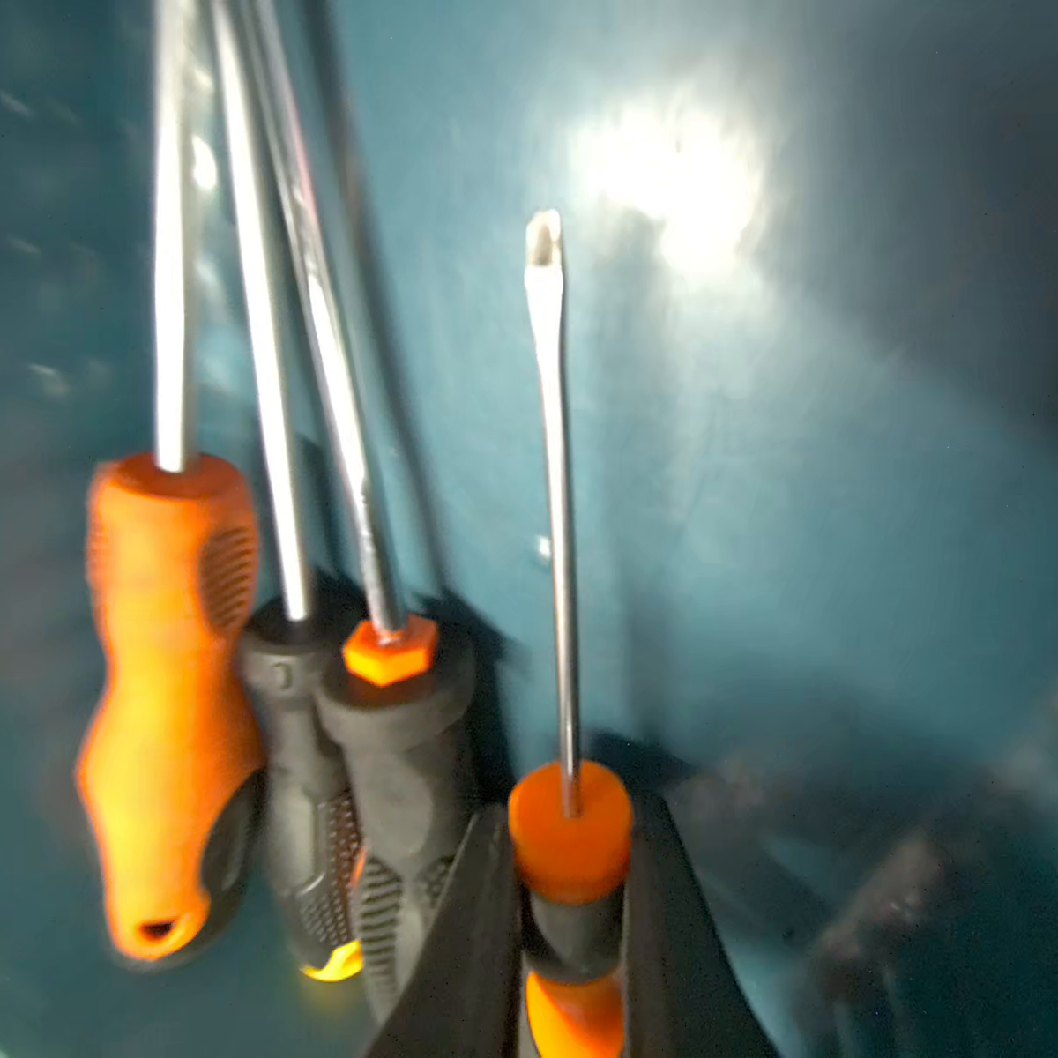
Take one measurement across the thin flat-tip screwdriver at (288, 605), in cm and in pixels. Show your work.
True size ≈ 14.8 cm
Endpoints: (256, 104), (313, 976)
Size in the image = √((313 - 256)² + (976 - 104)²) = 874 px
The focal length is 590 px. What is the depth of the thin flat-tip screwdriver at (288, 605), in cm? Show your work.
Depth = focal length × true size / size in the image = 590 × 14.8 / 874 = 10.0 cm
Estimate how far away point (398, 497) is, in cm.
9.8
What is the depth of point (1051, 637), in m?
0.065
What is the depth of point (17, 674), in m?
0.105
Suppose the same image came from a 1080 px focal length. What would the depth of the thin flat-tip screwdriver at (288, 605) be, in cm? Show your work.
Depth = focal length × true size / size in the image = 1080 × 14.8 / 874 = 18.3 cm
